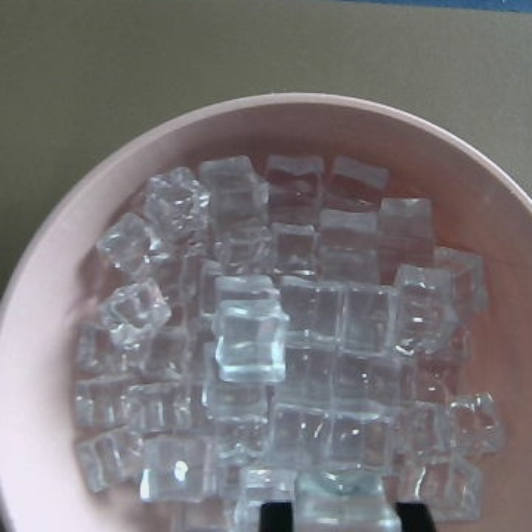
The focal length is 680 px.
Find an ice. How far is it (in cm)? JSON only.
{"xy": [249, 325], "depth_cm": 27.9}
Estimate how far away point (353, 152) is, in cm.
27.8
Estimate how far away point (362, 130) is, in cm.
25.3
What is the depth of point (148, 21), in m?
0.335
